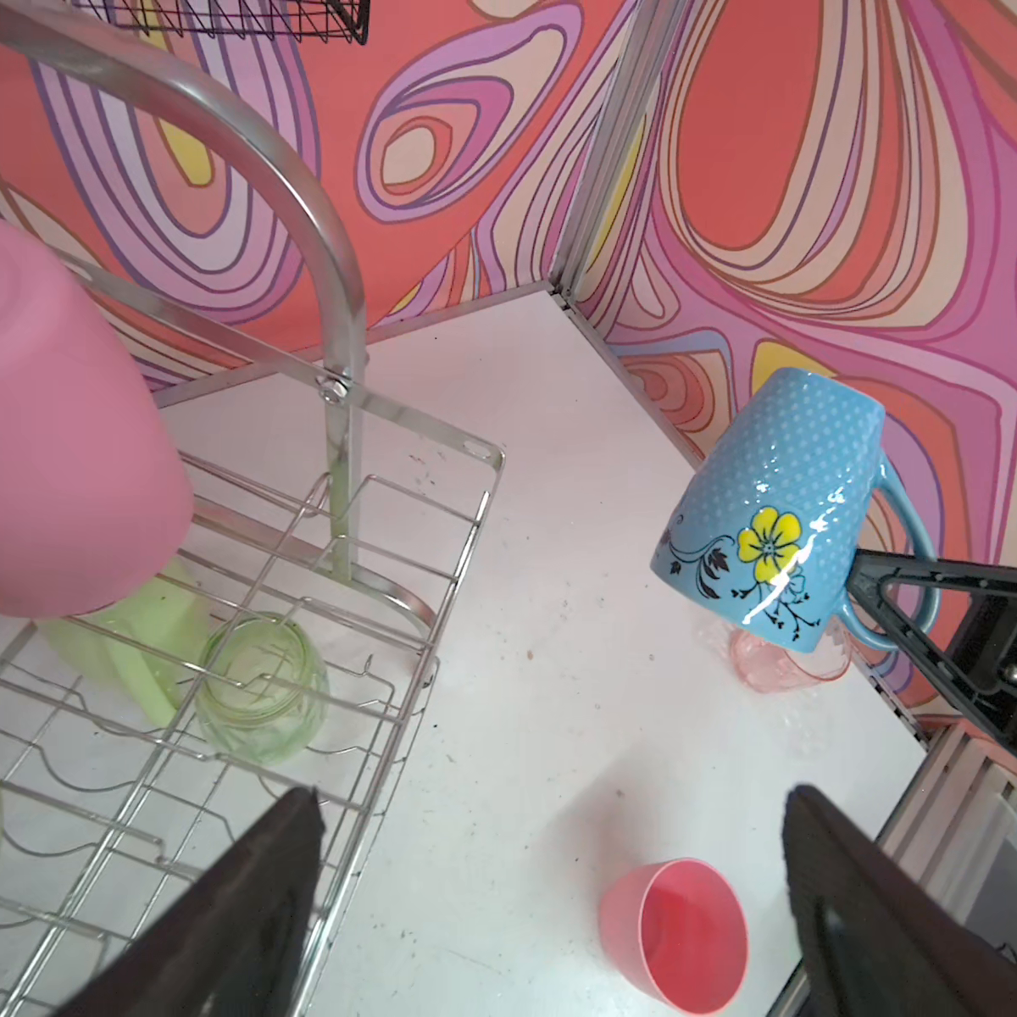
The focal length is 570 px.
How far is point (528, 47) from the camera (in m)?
0.560
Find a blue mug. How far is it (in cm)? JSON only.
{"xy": [758, 541], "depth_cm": 23.4}
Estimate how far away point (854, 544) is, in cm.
24.3
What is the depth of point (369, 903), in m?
0.410
